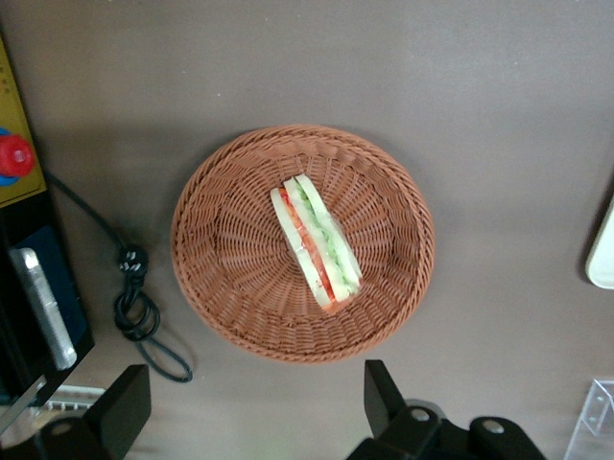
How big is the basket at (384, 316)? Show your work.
Real size ≈ 29.1 cm
Edges: (171, 243), (434, 243)
Size in pixels = 434 − 171 = 263 px
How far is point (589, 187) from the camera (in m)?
0.43
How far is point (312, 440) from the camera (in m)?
0.61
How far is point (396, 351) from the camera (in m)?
0.53
